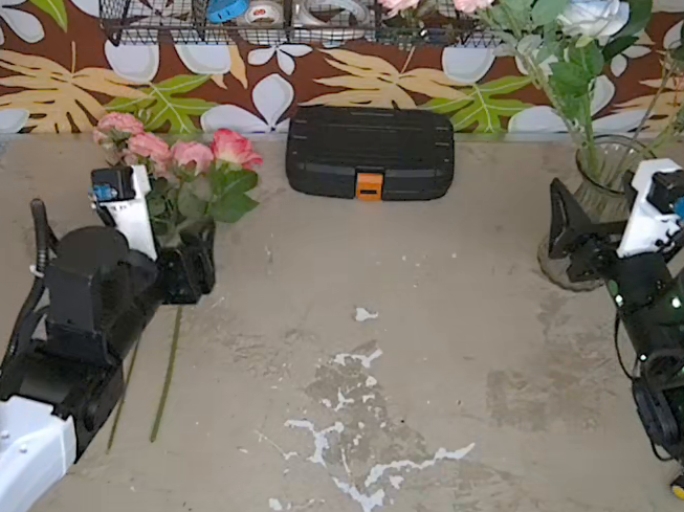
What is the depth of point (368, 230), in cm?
112.1
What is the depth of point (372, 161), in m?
1.114
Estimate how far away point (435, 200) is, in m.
1.150
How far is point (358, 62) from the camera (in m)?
1.159
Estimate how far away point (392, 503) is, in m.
0.871
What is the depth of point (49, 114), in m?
1.245
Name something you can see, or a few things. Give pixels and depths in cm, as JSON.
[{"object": "tape roll in basket", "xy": [334, 6], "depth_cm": 100.2}, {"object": "blue object in basket", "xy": [227, 2], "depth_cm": 97.1}, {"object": "black tool case orange latch", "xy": [338, 153], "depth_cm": 114.6}]
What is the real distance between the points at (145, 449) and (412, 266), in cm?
43.3
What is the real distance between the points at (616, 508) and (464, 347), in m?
0.251
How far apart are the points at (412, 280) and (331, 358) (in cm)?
17.0
